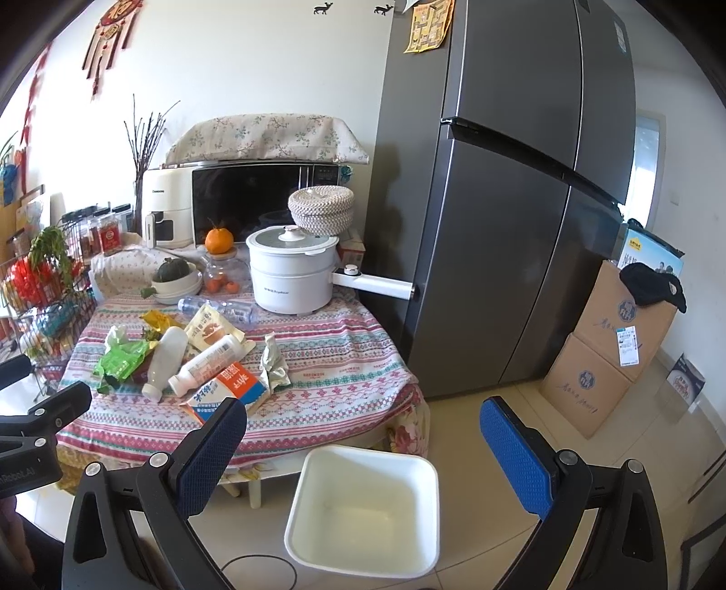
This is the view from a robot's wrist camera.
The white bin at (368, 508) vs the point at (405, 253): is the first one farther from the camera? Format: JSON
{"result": false}
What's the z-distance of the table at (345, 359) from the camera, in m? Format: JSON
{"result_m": 0.566}
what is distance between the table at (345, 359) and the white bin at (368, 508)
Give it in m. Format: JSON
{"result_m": 0.356}
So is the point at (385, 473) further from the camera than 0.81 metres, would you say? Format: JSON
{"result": false}
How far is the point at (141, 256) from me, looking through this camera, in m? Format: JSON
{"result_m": 0.713}
